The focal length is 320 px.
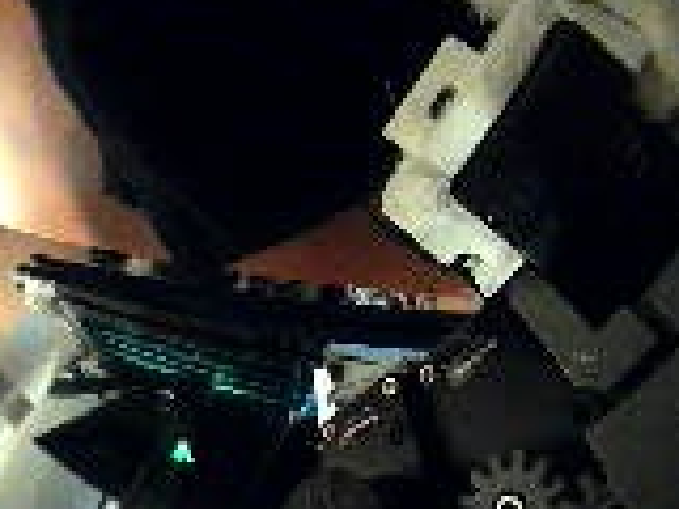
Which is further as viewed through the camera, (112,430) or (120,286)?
(112,430)

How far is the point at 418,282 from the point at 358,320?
14.2 cm

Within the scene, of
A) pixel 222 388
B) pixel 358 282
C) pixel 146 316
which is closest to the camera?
pixel 358 282

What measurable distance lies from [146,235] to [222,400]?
0.991 ft

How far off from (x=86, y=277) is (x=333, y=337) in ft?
0.993

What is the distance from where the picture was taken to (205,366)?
327 millimetres

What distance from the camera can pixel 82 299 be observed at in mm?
317

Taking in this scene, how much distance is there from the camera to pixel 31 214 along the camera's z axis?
0.160 metres

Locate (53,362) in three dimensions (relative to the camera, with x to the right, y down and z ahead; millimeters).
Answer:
(-361, 159, 309)

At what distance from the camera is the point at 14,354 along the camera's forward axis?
268 mm

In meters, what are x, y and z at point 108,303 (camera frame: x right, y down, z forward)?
(-0.249, 0.062, 0.297)

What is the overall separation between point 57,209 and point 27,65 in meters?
0.092

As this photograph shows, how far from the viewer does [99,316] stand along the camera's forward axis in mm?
318

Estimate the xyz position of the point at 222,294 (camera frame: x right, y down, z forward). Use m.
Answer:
(-0.111, 0.041, 0.297)

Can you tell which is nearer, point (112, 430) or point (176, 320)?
point (176, 320)

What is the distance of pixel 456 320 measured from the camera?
10.29 inches

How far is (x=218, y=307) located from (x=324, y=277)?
182mm

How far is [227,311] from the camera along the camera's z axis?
11.02 inches

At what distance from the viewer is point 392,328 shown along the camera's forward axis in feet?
0.846

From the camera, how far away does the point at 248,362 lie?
301 millimetres

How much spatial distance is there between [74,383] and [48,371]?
0.296 ft

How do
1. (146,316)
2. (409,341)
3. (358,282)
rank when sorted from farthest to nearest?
(146,316) → (409,341) → (358,282)
